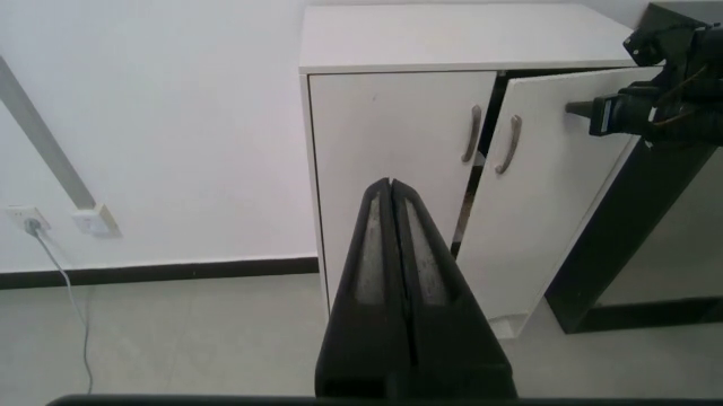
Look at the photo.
(1) Determine the distance from the cabinet seen at 384,124 to the spot at 296,116. Answer in cm. Reply in plain English.
Solution: Roughly 32.9 centimeters in a straight line.
(2) Range to the spot at 105,46, in cm? Reply in plain English.
Solution: 63.5 centimeters, roughly.
(3) Roughly how far is the spot at 45,69 from the spot at 365,55 in the actual scene, in cm? Reply in plain English.
Solution: Around 61.3 centimeters.
(4) I want to know how far the cabinet seen at 384,124 is from the camera. Answer in cm. Reply in plain English.
Solution: Maybe 47.2 centimeters.
